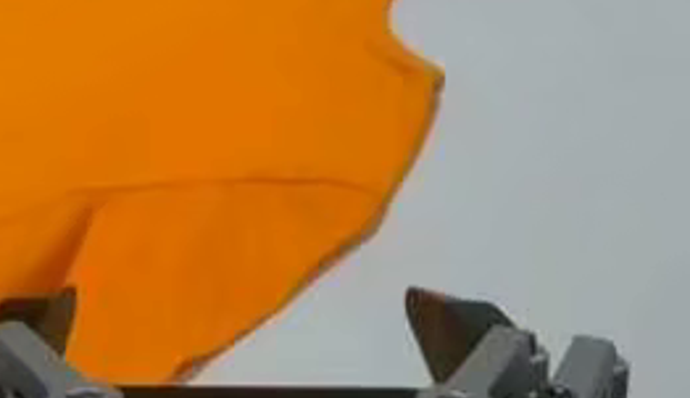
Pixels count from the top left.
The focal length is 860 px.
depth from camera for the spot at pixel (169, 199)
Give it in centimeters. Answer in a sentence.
In this image, the depth of the spot at pixel (169, 199) is roughly 38.2 centimeters.
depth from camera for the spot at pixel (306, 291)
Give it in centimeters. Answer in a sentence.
In this image, the depth of the spot at pixel (306, 291) is roughly 34.1 centimeters.
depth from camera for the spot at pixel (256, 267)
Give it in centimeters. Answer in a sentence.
In this image, the depth of the spot at pixel (256, 267) is roughly 34.8 centimeters.
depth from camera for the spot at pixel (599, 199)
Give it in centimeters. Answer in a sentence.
In this image, the depth of the spot at pixel (599, 199) is roughly 39.1 centimeters.
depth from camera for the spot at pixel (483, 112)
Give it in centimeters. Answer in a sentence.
In this image, the depth of the spot at pixel (483, 112) is roughly 44.8 centimeters.
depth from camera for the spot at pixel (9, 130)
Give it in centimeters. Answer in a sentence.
In this image, the depth of the spot at pixel (9, 130) is roughly 42.5 centimeters.
